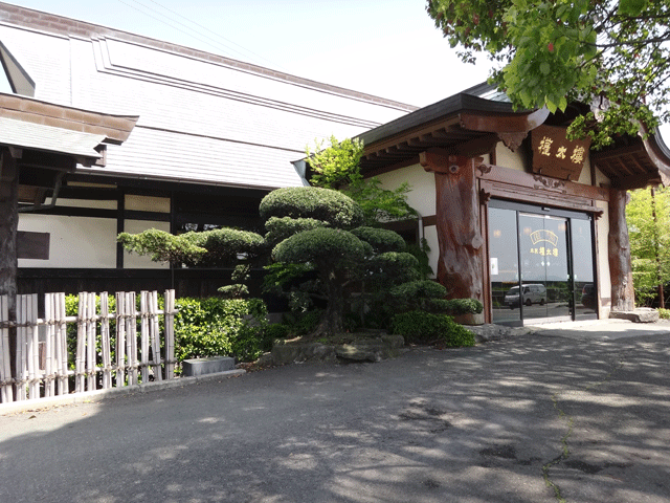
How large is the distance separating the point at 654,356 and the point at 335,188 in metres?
6.89

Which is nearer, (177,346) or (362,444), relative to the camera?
(362,444)

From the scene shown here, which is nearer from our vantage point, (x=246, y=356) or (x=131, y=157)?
(x=246, y=356)

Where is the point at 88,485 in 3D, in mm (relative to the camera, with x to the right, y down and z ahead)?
(-1617, 1535, 2844)

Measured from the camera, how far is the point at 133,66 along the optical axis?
12.5 meters

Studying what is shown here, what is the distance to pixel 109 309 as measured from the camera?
574 centimetres

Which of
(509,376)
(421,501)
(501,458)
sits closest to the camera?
(421,501)

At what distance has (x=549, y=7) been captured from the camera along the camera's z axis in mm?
3568

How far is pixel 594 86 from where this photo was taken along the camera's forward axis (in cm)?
720

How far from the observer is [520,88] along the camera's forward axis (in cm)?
381

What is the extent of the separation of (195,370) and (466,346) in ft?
14.9

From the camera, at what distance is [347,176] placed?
9.82 metres

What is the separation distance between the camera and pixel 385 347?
6938 millimetres

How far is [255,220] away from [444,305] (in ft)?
15.6

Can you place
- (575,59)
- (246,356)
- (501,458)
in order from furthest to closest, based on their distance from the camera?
(246,356) → (575,59) → (501,458)

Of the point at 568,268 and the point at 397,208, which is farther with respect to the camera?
the point at 568,268

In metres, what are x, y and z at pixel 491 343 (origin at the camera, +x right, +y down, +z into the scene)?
(2.86, 1.67, 7.92)

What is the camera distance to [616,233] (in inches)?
463

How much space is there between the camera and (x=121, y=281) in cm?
832

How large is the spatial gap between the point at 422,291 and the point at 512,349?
1.75m

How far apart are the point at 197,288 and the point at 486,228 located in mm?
6008

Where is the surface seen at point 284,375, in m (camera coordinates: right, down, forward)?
(-0.71, 1.72, 6.02)

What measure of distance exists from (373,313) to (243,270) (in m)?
2.85
